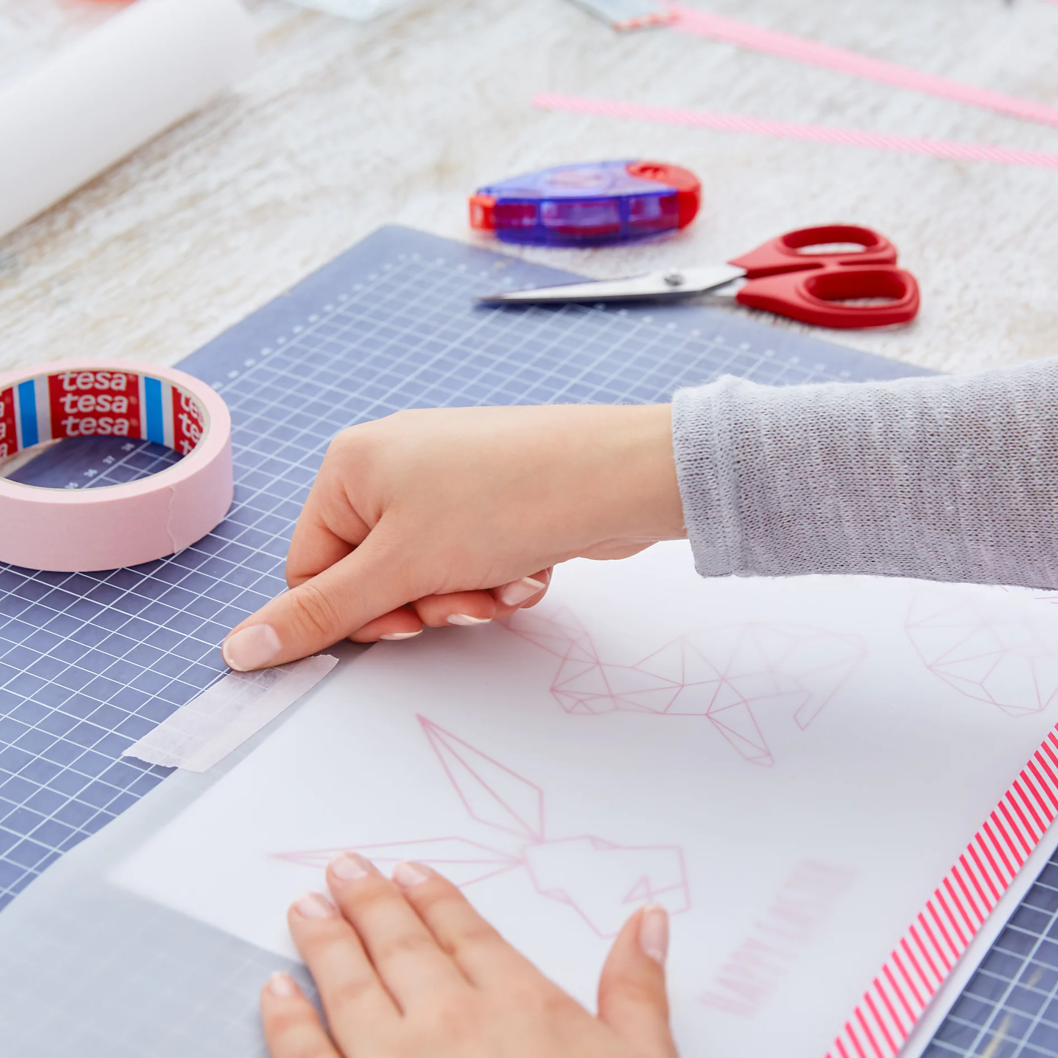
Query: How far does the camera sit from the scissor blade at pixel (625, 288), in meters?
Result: About 0.710 meters
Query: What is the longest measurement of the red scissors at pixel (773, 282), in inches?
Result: About 6.1 inches
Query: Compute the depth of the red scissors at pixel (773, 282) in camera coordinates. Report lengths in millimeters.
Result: About 710 millimeters
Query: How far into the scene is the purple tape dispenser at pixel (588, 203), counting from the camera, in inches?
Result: About 29.2 inches
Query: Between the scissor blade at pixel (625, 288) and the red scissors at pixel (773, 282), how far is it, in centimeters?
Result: About 5.3 centimeters
